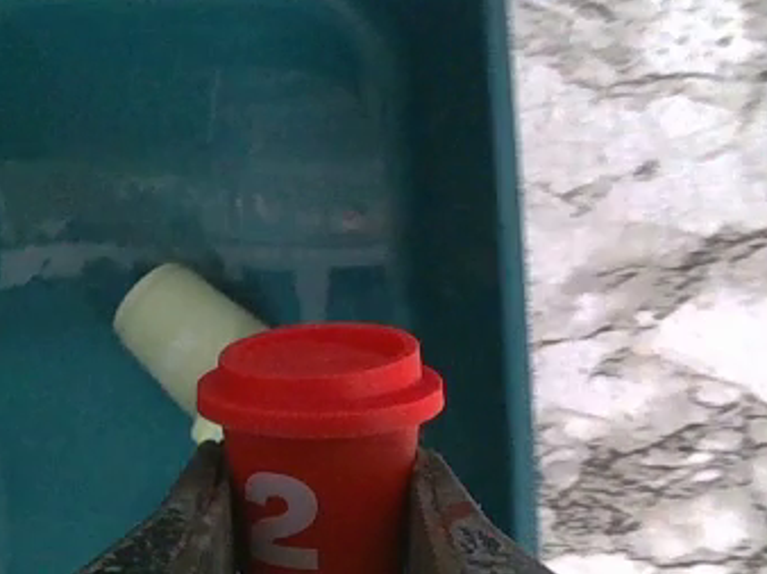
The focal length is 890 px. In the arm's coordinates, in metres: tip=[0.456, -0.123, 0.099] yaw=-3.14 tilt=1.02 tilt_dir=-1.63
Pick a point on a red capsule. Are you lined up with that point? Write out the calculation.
Red capsule: pixel (321, 407)
Where the gripper would land if lowered straight down: (304, 466)
Error right in the picture ≈ 0.000 m
Error up in the picture ≈ 0.007 m
Picture right, in the arm's axes = (cos(yaw), sin(yaw)) = (cos(-3.14), sin(-3.14)) = (-1.000, -0.002)
Picture up, in the arm's axes = (-sin(yaw), cos(yaw)) = (0.002, -1.000)
Move = error right × picture right + error up × picture up = 0.000 × (-1.000, -0.002) + 0.007 × (0.002, -1.000) = (0.000, -0.007) m
Goal = tip + move = (0.456, -0.123) + (0.000, -0.007) = (0.456, -0.130) m
Distance to move = √(0.000² + (-0.007)²) = 0.007 m
Lined up (within 0.02 m)? 0.007 < 0.02, so yes
